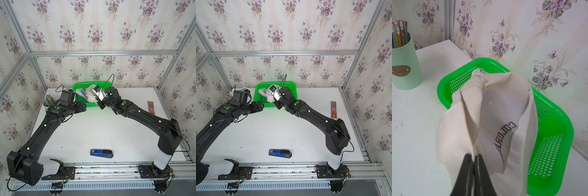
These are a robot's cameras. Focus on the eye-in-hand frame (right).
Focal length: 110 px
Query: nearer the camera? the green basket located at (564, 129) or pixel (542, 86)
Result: the green basket located at (564, 129)
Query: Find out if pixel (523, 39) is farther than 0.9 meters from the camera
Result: no
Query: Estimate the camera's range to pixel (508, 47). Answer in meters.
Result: 0.462 meters
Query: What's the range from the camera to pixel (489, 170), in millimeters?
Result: 129 millimeters
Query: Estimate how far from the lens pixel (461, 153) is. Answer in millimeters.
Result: 92 millimeters
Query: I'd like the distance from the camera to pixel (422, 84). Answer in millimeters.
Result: 392 millimeters
